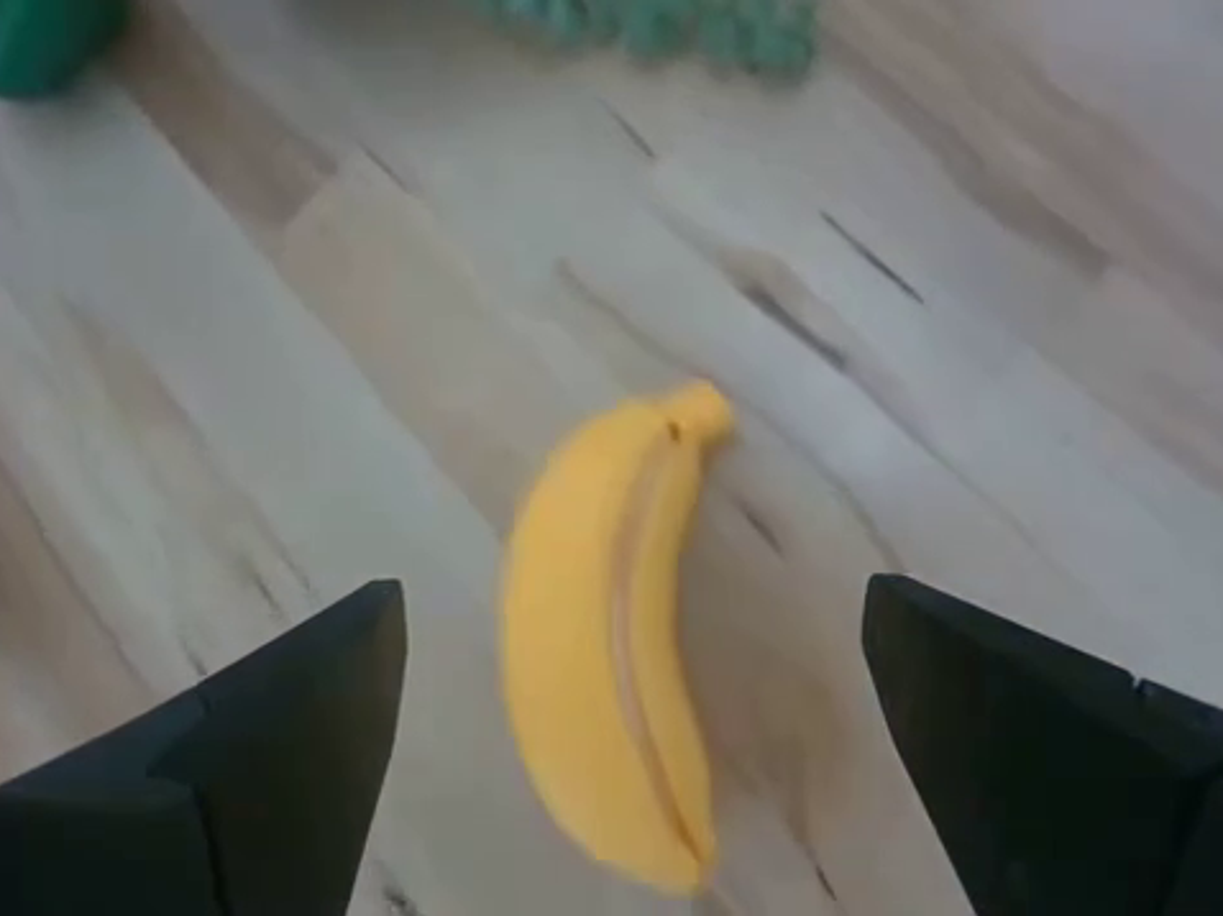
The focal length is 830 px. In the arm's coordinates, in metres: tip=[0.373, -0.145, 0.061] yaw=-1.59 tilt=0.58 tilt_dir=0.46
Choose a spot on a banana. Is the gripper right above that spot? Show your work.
Banana: pixel (597, 702)
Going straight down, the gripper lands at: (703, 600)
Offset right in the picture ~ -0.016 m
Offset up in the picture ~ -0.018 m
Picture right, in the arm's axes = (cos(yaw), sin(yaw)) = (cos(-1.59), sin(-1.59)) = (-0.019, -1.000)
Picture up, in the arm's axes = (-sin(yaw), cos(yaw)) = (1.000, -0.019)
Move = offset right * picture right + offset up * picture up = -0.016 * (-0.019, -1.000) + (-0.018) * (1.000, -0.019) = (-0.018, 0.016) m
Goal = tip + move = (0.373, -0.145) + (-0.018, 0.016) = (0.355, -0.129) m
Length of the move = sqrt((-0.018)**2 + 0.016**2) = 0.024 m
Lined up (within 0.02 m)? 0.024 >= 0.02, so no
